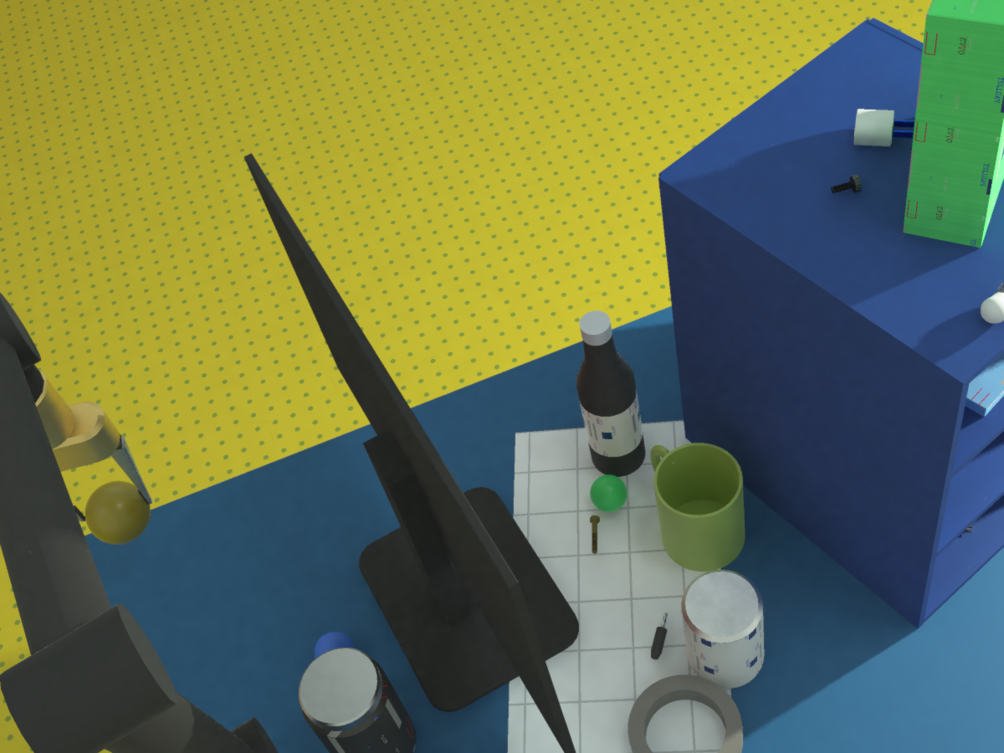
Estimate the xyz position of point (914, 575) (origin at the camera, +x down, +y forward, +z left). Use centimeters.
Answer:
(18.2, 119.7, -37.9)

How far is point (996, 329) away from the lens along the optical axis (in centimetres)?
97.1

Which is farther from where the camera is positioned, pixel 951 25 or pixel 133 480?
pixel 133 480

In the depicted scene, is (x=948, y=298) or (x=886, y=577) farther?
(x=886, y=577)

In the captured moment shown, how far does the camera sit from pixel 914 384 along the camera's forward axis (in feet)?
3.281

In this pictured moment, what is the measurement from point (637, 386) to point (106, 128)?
91.52 inches

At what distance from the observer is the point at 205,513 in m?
1.488

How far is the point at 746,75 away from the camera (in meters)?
3.093

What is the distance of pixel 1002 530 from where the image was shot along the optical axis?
4.267ft

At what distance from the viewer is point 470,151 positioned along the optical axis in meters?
3.099

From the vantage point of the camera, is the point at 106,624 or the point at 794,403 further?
the point at 794,403

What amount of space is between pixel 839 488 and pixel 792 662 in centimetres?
18.4

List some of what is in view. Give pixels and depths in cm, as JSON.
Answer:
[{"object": "monitor", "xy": [437, 529], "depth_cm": 121.3}, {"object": "mug", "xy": [697, 493], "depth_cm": 137.4}]

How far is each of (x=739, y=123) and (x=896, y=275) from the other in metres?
0.218

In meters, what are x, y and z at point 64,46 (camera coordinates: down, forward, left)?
(-0.920, 3.636, 1.220)

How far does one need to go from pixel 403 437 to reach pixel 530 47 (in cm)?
240.1

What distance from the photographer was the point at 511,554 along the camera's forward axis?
1377 mm

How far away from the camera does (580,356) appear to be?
153.3 centimetres
